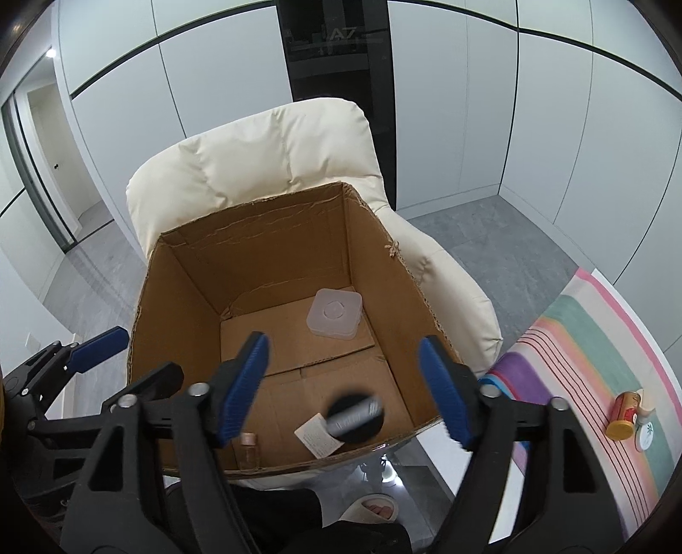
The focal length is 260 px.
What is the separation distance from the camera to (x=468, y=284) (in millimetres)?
329

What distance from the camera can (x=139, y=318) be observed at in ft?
0.694

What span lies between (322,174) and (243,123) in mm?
194

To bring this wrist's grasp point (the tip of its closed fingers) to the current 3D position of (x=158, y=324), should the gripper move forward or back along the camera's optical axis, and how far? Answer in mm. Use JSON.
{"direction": "forward", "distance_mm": 117}

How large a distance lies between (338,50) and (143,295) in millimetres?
872

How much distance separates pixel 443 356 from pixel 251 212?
307mm

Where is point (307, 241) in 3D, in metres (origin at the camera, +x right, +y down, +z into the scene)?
(-0.052, -0.041, 0.396)

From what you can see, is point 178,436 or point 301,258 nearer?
point 178,436

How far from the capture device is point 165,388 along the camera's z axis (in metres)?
0.104

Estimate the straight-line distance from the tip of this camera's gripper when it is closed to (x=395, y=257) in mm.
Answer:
130

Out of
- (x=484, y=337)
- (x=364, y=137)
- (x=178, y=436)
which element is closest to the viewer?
(x=178, y=436)

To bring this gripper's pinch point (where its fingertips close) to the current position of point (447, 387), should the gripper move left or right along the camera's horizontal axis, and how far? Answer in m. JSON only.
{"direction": "right", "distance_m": 0.036}

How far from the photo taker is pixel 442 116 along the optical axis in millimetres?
928

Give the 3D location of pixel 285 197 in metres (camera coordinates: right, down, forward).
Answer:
(-0.074, -0.093, 0.330)

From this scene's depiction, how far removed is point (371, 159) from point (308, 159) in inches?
4.76

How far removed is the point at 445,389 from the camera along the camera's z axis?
0.083 meters

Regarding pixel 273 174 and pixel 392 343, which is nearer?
pixel 392 343

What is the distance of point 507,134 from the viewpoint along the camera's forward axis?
1.080m

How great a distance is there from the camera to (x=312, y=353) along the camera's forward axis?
1.314 feet

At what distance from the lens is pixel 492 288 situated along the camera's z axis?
0.938 meters

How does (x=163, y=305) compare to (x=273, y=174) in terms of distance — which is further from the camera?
(x=273, y=174)

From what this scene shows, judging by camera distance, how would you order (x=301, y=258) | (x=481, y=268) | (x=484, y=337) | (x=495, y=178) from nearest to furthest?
(x=484, y=337) → (x=301, y=258) → (x=481, y=268) → (x=495, y=178)

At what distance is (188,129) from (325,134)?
54.4 centimetres

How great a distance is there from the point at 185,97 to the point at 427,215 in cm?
119.8

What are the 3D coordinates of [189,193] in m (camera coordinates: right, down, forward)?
(-0.287, -0.141, 0.419)

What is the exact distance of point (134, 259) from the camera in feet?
4.527

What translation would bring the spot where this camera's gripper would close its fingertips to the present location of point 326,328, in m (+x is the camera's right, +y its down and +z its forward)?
(-0.026, 0.058, 0.276)
